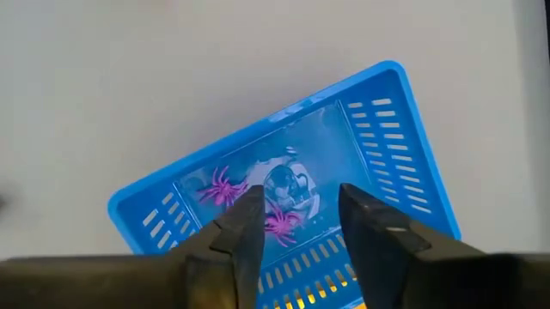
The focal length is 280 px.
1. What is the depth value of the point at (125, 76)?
about 6.6 in
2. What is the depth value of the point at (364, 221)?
about 3.1 in
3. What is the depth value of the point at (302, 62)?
about 7.1 in
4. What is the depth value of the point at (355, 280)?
about 6.3 in
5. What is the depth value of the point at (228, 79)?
about 6.9 in
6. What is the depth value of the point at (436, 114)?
about 7.9 in
